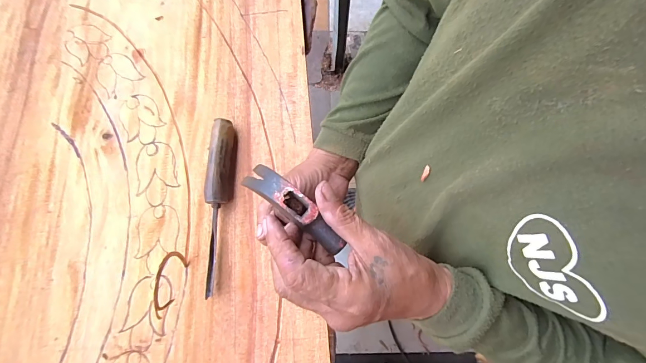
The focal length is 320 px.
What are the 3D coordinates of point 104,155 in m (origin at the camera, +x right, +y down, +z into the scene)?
(-0.328, -0.040, 0.482)

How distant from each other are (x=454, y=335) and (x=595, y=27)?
0.241m

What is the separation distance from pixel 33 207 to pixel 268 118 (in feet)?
1.186

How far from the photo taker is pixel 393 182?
1.095ft

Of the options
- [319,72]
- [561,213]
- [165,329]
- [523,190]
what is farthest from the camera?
[319,72]

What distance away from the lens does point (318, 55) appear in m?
1.617

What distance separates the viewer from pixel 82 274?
1.434 feet

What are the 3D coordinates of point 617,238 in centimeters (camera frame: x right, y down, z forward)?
(15.5, 3.0, 16.9)

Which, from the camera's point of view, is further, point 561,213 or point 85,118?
point 85,118

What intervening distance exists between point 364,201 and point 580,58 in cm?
25.8

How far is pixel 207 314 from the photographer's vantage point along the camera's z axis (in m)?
0.420

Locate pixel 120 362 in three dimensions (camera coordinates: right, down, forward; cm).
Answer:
(-25.7, 23.0, 40.7)

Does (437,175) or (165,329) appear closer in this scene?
(437,175)

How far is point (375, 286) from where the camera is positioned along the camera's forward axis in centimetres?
23.3

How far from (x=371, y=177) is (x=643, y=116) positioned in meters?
0.243

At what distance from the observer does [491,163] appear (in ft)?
0.751

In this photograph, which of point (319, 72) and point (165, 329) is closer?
point (165, 329)

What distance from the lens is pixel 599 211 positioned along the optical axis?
0.569 ft

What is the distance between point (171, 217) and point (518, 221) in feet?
1.384

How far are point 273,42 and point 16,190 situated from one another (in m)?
0.445

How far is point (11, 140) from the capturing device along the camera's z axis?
0.493 meters

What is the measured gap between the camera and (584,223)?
181 millimetres

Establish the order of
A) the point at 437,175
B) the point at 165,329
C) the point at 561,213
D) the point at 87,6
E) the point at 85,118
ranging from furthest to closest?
the point at 87,6 > the point at 85,118 > the point at 165,329 > the point at 437,175 > the point at 561,213
